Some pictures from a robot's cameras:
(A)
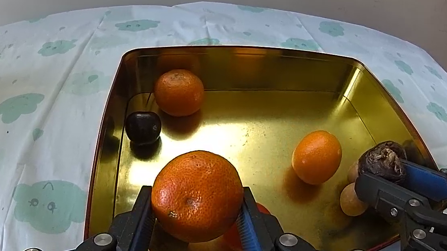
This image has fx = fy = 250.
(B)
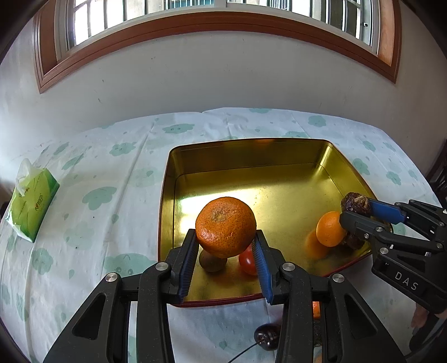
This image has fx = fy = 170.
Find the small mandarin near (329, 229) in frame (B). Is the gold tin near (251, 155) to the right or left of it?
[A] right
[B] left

B

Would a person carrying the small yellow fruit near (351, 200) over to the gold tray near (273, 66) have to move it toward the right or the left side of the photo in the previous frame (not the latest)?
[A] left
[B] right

A

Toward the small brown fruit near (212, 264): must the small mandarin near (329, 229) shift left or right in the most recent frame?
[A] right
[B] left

B

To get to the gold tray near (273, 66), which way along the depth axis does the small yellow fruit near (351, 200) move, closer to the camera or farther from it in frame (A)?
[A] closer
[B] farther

B

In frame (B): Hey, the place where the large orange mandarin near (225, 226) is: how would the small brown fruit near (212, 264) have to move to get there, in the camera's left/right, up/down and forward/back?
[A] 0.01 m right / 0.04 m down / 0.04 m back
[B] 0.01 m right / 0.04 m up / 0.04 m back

B

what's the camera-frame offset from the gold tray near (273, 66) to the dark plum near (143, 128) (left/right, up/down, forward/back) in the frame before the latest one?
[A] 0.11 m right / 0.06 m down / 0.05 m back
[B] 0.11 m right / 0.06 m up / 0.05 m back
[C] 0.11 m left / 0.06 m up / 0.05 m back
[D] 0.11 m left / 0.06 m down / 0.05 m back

D

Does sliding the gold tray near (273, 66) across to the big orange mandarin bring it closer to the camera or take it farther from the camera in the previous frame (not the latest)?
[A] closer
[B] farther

A

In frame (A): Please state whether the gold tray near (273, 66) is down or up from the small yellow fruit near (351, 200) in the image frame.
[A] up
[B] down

A

